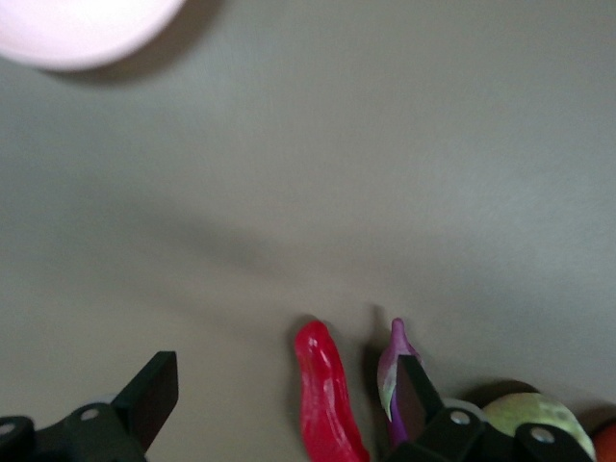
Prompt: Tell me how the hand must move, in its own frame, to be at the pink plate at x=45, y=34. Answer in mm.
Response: left: 160 millimetres, up: 184 millimetres, forward: 90 millimetres

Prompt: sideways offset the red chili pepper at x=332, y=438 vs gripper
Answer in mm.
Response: right: 26 millimetres

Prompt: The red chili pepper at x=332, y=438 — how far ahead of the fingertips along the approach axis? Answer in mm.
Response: 93 millimetres

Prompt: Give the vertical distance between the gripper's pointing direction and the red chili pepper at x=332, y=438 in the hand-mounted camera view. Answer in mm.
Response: down: 92 millimetres

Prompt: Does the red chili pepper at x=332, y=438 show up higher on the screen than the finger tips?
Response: no

